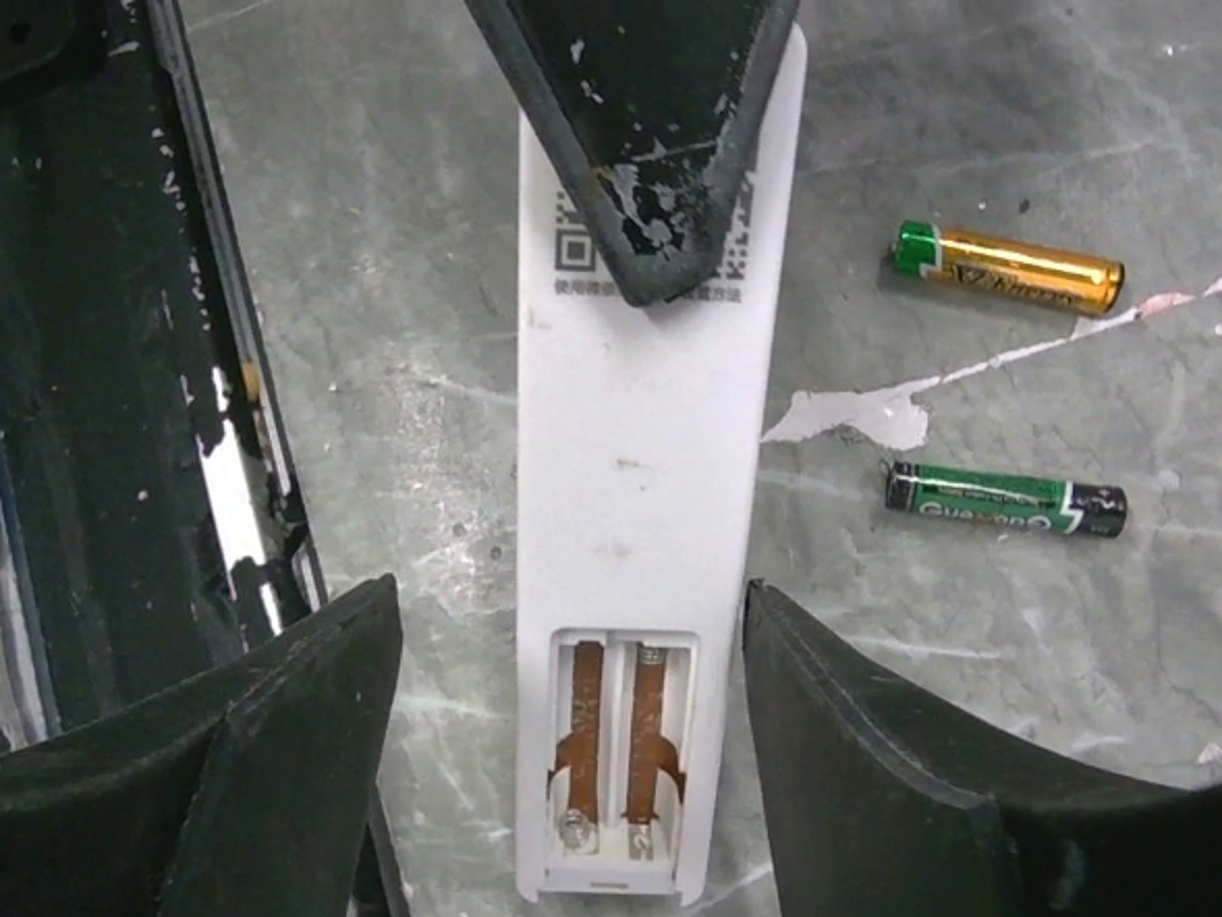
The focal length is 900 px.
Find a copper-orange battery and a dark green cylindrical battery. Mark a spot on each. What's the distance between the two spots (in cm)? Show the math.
Copper-orange battery: pixel (1059, 279), depth: about 17.3 cm
Dark green cylindrical battery: pixel (1028, 503), depth: about 16.9 cm
Difference in the image plane: about 4.4 cm
Depth difference = 17.3 - 16.9 = 0.4 cm
Total distance = sqrt(difference in the image plane^2 + depth difference^2) = sqrt(4.4^2 + 0.4^2) = 4.4 cm
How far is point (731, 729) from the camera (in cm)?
18.3
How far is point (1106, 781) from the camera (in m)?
0.072
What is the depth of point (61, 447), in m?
0.215
